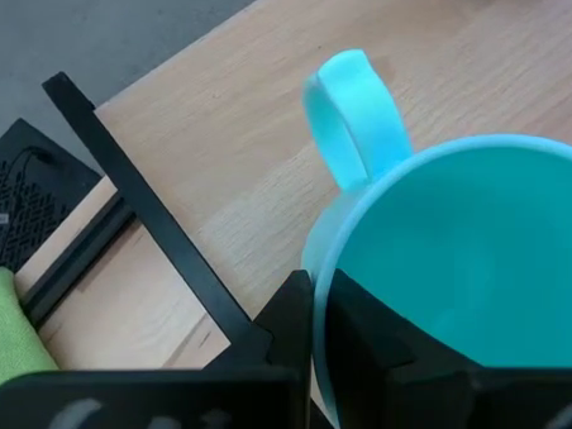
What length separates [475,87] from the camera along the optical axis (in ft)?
0.692

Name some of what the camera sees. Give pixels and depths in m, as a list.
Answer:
- handle (354, 111): 0.100 m

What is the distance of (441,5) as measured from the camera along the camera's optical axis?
0.221 metres

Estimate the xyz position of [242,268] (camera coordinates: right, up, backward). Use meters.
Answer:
(-0.020, -0.025, -0.186)

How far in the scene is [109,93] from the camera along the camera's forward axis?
4.181 ft

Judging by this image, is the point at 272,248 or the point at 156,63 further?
the point at 156,63

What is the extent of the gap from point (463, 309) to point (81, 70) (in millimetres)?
1441

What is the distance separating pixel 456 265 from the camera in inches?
5.68

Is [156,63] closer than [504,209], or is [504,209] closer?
[504,209]

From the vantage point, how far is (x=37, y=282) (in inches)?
12.13

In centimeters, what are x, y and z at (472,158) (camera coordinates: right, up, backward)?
(4.8, 1.4, -10.6)

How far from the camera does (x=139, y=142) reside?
0.197 metres

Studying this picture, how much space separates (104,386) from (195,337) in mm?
302

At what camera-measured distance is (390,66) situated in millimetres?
212

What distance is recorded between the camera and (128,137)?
0.197 meters

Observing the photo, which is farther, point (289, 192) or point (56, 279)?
point (56, 279)

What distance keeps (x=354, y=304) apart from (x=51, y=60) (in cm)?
152.9

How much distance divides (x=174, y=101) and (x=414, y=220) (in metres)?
0.130
